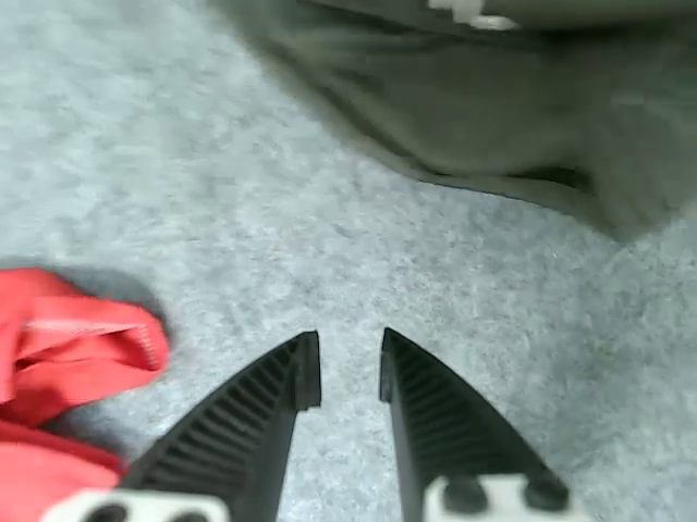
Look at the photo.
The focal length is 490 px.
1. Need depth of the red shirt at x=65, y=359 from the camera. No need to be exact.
228 mm
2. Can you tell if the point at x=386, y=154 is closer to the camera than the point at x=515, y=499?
nope
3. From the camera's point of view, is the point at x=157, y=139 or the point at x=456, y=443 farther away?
the point at x=157, y=139
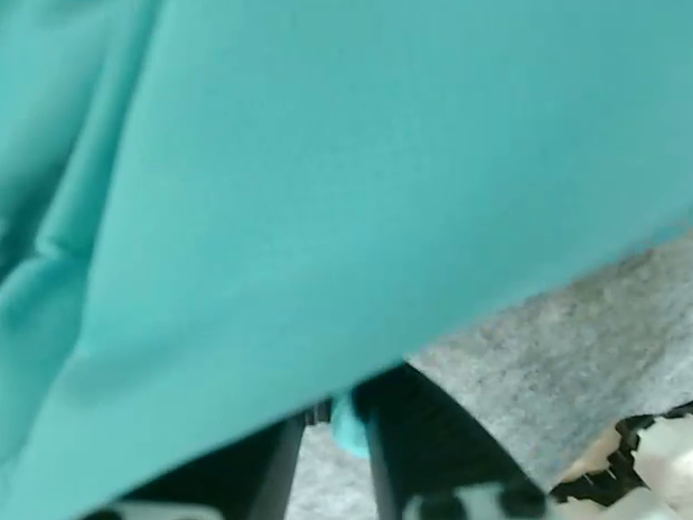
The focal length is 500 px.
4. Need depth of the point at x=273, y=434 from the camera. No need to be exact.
101 mm
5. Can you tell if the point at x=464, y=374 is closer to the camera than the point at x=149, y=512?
nope
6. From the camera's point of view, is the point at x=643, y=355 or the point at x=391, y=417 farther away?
the point at x=643, y=355
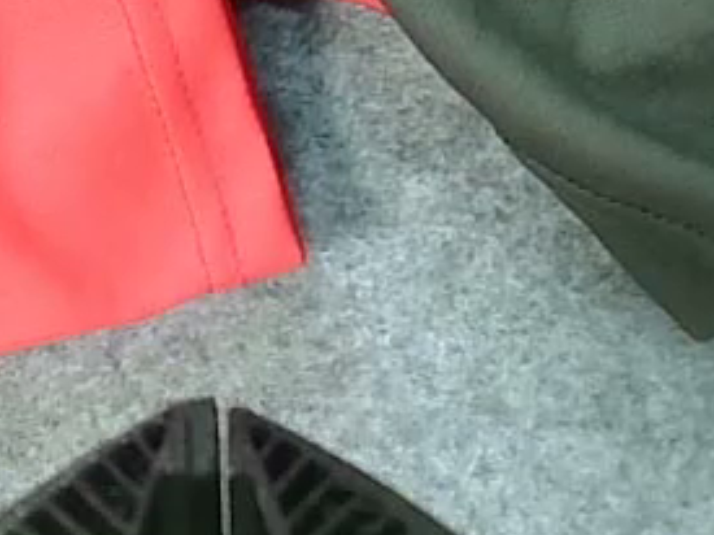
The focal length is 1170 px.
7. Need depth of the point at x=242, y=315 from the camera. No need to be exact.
226 mm
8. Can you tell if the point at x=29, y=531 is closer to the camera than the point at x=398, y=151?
yep
